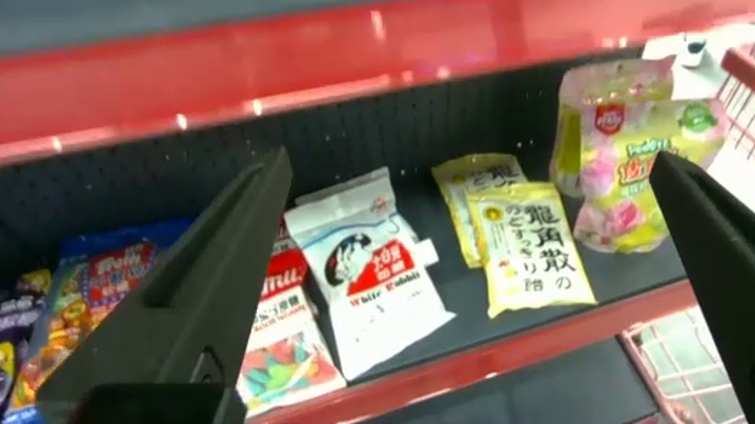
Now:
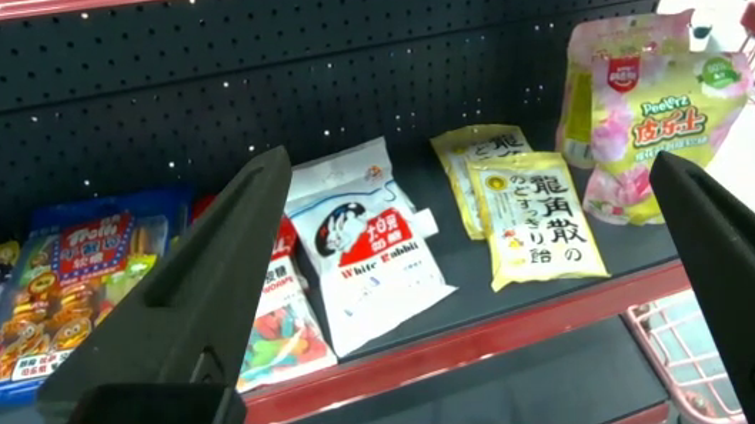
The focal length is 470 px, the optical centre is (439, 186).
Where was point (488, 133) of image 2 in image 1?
[486, 162]
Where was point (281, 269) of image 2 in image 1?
[294, 298]
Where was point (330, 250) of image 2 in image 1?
[339, 280]
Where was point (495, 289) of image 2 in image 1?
[491, 316]
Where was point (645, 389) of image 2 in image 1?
[637, 401]
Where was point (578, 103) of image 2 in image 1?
[569, 140]
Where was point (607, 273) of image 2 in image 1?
[595, 300]
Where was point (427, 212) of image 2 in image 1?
[428, 241]
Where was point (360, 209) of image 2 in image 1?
[366, 240]
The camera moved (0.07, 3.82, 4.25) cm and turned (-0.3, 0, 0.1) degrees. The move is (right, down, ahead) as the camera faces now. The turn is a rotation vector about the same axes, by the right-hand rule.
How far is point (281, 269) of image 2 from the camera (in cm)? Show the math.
Match in image 1: (294, 298)
Lens distortion: small
Without the rotation = (294, 298) rotated by (0.3, 0, -0.1) degrees = (294, 296)
Parallax in y = 296 − 269 = 27 px
Pixels from centre = 296 − 186 = 110 px
Depth = (focal length × move down − pixels from centre × move ahead) / parallax = (470 × 3.82 − 110 × 4.25) / 27 = (1795.4 − 467.5) / 27 = 1327.9 / 27 = 49.2 cm
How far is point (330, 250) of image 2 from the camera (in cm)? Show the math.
Match in image 1: (339, 280)
Lens distortion: small
Without the rotation = (339, 280) rotated by (0.3, 0, -0.1) degrees = (339, 278)
Parallax in y = 278 − 250 = 28 px
Pixels from centre = 278 − 186 = 92 px
Depth = (focal length × move down − pixels from centre × move ahead) / parallax = (470 × 3.82 − 92 × 4.25) / 28 = (1795.4 − 391) / 28 = 1404.4 / 28 = 50.2 cm
